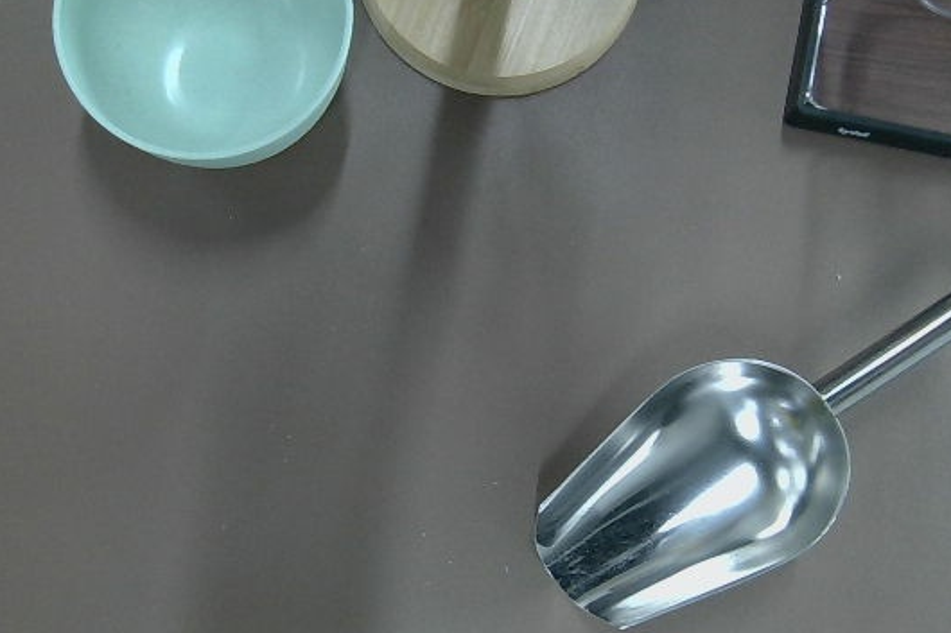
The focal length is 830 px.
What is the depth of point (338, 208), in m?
0.422
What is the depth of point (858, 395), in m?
0.374
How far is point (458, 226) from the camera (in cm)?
42.2
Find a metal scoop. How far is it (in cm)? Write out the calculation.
Position in the image: (695, 497)
Edge pixels: (747, 359), (823, 536)
Size in the image = sqrt((823 - 747)^2 + (536 - 359)^2) = 193 px
Actual size: about 8.6 cm
Depth = focal length * actual size / size in the image = 830 * 8.6 / 193 = 37.0 cm
